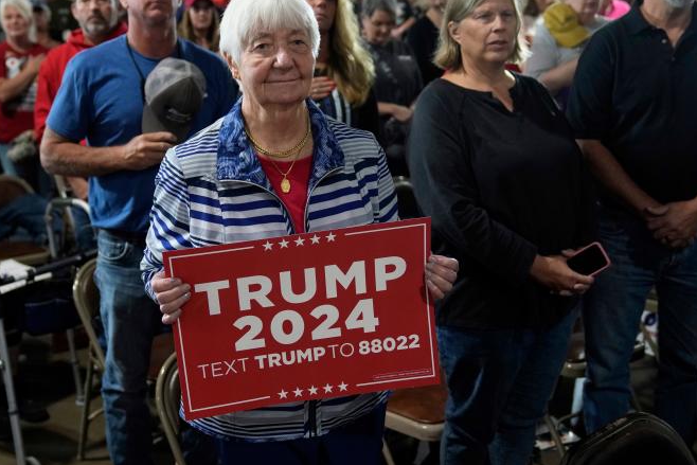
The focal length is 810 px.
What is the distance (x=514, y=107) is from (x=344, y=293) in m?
0.97

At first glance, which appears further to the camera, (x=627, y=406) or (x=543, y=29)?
(x=543, y=29)

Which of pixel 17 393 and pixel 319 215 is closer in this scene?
pixel 319 215

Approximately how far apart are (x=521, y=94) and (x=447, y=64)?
231 mm

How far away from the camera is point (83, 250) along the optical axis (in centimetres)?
351

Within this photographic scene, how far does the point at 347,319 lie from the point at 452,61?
1.07 meters

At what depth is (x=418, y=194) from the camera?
227 cm

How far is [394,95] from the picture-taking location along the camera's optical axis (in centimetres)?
410

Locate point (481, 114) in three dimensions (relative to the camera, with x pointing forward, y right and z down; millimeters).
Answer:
(2189, 355, -316)

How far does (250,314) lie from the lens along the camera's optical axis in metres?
1.50

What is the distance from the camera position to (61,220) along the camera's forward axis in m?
3.83

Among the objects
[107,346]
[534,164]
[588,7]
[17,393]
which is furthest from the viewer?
[588,7]

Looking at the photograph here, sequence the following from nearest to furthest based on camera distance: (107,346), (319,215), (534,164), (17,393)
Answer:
(319,215), (534,164), (107,346), (17,393)

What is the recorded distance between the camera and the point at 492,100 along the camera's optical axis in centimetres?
221

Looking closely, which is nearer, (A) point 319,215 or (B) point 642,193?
(A) point 319,215

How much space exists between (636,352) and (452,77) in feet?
4.80

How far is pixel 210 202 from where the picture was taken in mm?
1546

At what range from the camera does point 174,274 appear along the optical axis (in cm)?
144

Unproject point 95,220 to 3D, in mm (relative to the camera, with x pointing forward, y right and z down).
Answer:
(2519, -802, -37)

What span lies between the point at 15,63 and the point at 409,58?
260cm

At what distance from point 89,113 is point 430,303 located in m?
1.37

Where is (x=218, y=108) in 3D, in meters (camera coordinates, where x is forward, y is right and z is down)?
(2.60, -0.42, -0.40)

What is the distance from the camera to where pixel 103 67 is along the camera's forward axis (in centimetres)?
241
